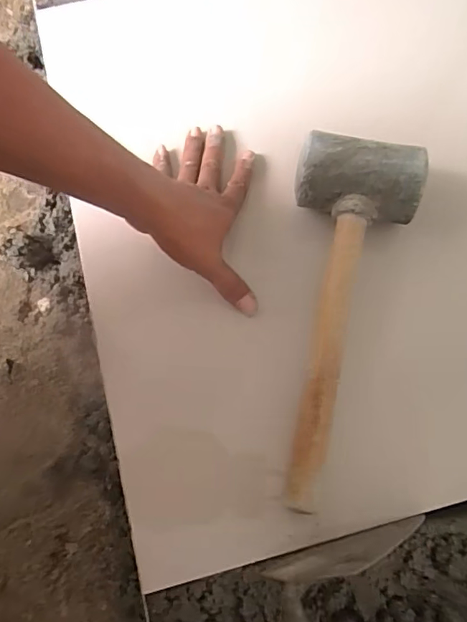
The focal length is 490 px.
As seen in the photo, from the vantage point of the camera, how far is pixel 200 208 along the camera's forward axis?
0.389 meters

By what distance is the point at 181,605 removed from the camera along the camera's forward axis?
1.219 ft

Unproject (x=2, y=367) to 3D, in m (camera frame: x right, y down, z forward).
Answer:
(-0.219, 0.054, 0.468)

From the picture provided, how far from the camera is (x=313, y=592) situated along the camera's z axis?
1.200 feet

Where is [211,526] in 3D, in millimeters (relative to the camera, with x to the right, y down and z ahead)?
(-34, 338, 773)

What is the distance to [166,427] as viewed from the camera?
79.8cm

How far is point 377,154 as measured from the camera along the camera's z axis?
0.403 meters

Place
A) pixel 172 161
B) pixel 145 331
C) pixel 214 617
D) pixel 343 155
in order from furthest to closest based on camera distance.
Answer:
pixel 145 331 > pixel 172 161 > pixel 343 155 > pixel 214 617

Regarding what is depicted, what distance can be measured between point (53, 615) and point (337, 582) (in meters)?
0.235

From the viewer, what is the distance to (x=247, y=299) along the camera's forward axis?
426mm

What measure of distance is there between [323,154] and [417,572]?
1.100 ft

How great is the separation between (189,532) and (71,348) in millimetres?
436

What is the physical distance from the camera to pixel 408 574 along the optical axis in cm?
36.9

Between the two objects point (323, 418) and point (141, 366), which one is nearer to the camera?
point (323, 418)

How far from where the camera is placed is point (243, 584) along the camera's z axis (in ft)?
1.236

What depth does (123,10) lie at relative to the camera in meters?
0.571

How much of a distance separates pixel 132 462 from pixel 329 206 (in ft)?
1.786

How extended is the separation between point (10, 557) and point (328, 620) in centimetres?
26.3

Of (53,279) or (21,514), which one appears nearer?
(21,514)

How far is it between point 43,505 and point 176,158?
34.1 cm

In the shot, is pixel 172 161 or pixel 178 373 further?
pixel 178 373

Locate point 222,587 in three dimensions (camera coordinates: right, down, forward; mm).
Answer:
(-8, 209, 374)

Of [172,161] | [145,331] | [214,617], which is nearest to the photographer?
[214,617]
